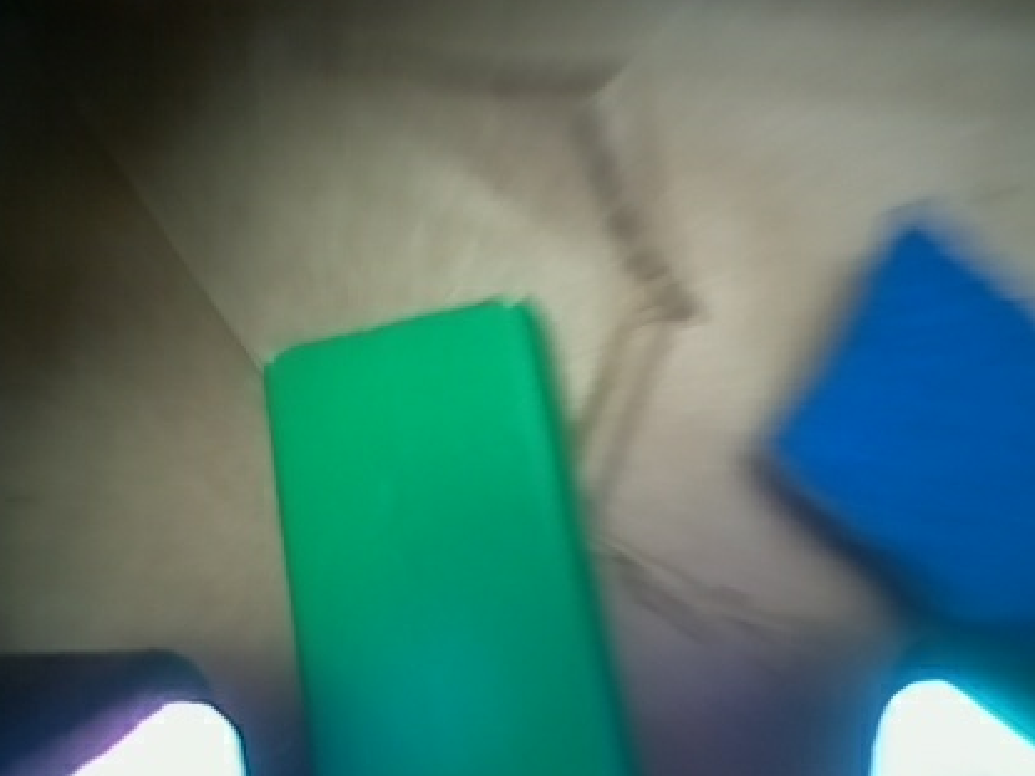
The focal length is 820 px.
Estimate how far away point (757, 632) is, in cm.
9.2
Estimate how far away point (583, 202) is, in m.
0.10
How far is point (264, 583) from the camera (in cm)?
9.8
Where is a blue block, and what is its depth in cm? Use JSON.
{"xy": [1011, 466], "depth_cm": 8.1}
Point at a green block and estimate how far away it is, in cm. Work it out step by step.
Position in the image: (451, 632)
Edges: (302, 686), (604, 634)
Apparent span = √((604 - 302)² + (686 - 634)²) = 306 px
Physical span ≈ 2.9 cm
Distance = focal length × physical span / apparent span = 820 × 2.9 / 306 = 7.8 cm
